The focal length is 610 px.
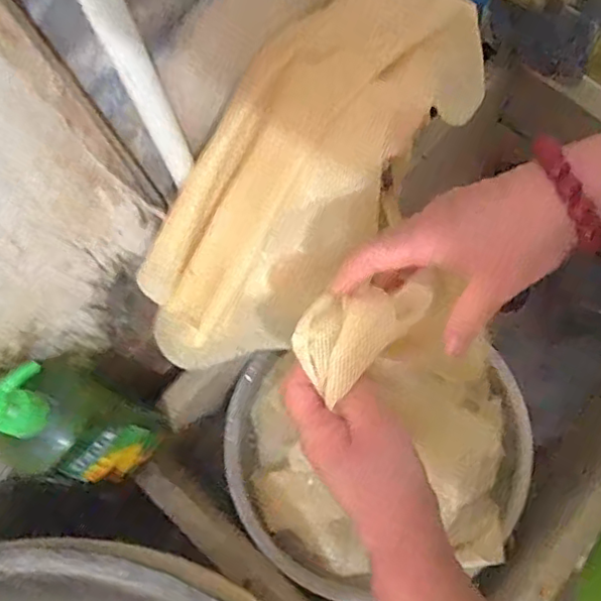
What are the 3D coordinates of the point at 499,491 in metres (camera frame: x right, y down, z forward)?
(0.248, 0.238, 0.745)

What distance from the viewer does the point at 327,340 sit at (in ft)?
1.207

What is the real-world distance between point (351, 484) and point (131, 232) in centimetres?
27.8

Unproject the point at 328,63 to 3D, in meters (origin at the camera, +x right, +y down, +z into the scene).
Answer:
(0.020, -0.168, 0.430)

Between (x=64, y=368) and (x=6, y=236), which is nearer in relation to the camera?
(x=6, y=236)

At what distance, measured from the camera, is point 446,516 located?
75.8 cm

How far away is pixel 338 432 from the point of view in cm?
35.1

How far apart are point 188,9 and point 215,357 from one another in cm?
31.5

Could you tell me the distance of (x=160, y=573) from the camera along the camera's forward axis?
1.716 ft

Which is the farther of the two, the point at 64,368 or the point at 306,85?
the point at 64,368

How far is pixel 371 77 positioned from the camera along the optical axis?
1.416 ft

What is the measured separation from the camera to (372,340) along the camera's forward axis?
36.7cm

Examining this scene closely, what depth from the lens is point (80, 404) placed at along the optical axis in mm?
539

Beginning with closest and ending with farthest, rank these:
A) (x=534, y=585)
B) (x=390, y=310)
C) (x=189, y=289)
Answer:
(x=390, y=310) < (x=189, y=289) < (x=534, y=585)

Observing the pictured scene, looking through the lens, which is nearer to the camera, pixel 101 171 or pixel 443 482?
pixel 101 171

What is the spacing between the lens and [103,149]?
41.1 centimetres

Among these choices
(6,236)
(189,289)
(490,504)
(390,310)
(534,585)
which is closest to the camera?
(390,310)

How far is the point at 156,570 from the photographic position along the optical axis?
20.64 inches

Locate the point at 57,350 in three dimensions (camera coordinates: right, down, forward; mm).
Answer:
(-210, 43, 550)

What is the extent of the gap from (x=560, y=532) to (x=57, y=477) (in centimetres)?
53.1

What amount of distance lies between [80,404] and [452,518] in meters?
0.475

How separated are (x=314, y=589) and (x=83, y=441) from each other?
350 millimetres

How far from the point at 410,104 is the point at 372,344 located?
0.195 meters
